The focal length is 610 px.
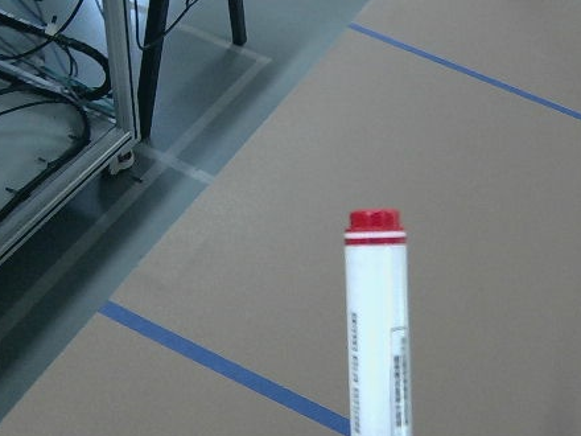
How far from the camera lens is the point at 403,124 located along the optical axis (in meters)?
0.562

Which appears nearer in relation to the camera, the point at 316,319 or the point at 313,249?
the point at 316,319

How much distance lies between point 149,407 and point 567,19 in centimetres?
65.0

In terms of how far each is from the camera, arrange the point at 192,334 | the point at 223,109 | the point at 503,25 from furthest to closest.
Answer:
the point at 223,109 → the point at 503,25 → the point at 192,334

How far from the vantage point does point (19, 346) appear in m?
1.362

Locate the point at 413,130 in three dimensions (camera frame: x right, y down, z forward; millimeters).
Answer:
(114, -81, 560)

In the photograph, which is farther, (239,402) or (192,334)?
(192,334)

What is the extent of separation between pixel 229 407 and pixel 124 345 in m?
0.078

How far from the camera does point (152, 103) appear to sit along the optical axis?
5.885 ft

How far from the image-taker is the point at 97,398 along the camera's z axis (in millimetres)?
375

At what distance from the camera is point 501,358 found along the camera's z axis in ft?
1.365

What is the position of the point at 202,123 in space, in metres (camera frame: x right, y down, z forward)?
(-0.264, -0.287, 1.885)

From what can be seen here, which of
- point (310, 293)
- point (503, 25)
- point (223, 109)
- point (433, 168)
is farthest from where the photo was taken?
point (223, 109)

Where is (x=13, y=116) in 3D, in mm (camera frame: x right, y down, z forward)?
(-706, -259, 1631)

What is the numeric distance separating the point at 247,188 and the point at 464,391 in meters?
0.224

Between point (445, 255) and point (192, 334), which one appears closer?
point (192, 334)

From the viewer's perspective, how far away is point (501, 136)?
568 millimetres

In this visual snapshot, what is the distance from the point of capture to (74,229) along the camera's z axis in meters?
1.574

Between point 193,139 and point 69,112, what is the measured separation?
0.346 meters

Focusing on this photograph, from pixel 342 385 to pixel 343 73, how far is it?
32.5cm

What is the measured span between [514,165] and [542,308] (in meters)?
0.152

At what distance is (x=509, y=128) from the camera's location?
57.7 centimetres

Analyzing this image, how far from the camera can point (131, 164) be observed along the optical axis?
1.732m
